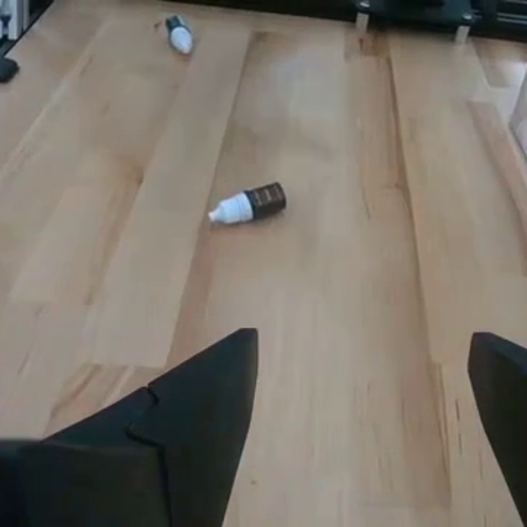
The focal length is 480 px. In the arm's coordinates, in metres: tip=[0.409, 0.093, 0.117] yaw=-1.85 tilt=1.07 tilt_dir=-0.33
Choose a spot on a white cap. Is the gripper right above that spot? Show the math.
White cap: at (248, 205)
Going straight down, the gripper lands at: (325, 500)
Offset right in the image ~ -0.051 m
Offset up in the image ~ 0.165 m
Image right, in the arm's axes = (cos(yaw), sin(yaw)) = (cos(-1.85), sin(-1.85)) = (-0.276, -0.961)
Image up, in the arm's axes = (-sin(yaw), cos(yaw)) = (0.961, -0.276)
Move = offset right * image right + offset up * image up = -0.051 * (-0.276, -0.961) + 0.165 * (0.961, -0.276) = (0.173, 0.003) m
Target = tip + move = (0.409, 0.093) + (0.173, 0.003) = (0.582, 0.096) m
Length of the move = sqrt(0.173**2 + 0.003**2) = 0.173 m
Lined up (within 0.02 m)? 0.173 >= 0.02, so no
